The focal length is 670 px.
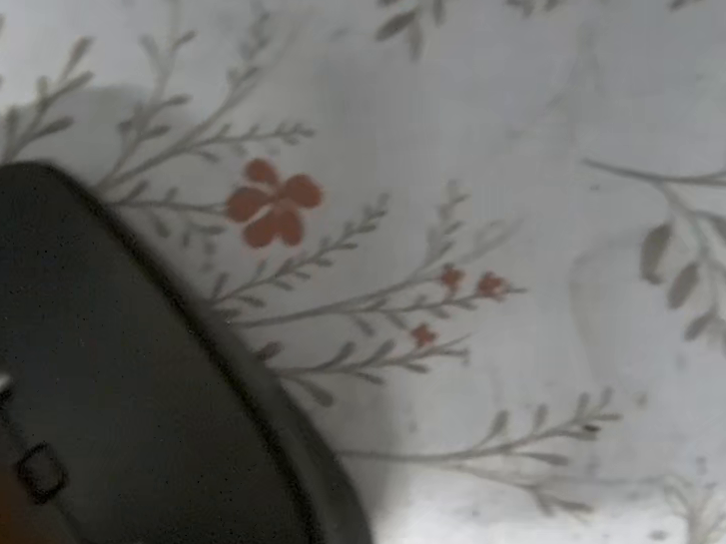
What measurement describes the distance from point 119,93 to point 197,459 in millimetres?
59

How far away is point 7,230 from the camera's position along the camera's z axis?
0.320 ft

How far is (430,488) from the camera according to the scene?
12.3 cm

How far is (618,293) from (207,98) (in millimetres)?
77

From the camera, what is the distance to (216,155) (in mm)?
115

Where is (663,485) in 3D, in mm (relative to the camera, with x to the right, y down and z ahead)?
(54, 37, 126)

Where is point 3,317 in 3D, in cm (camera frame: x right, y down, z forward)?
(-5.6, 0.7, 9.8)

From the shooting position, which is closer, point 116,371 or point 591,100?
point 116,371

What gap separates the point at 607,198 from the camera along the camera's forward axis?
120 mm

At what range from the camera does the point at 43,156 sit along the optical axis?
113 mm

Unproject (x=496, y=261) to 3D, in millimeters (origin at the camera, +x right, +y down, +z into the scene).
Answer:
(22, -1, 120)

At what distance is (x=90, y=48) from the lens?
11.2 cm

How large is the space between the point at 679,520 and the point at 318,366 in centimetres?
7.1

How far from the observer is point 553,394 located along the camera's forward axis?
0.403 feet

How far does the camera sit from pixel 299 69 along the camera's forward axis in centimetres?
11.5

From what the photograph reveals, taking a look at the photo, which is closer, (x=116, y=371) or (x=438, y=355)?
(x=116, y=371)

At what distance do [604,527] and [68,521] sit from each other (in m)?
0.10

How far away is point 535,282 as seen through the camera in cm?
12.1

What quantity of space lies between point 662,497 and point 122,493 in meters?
0.10
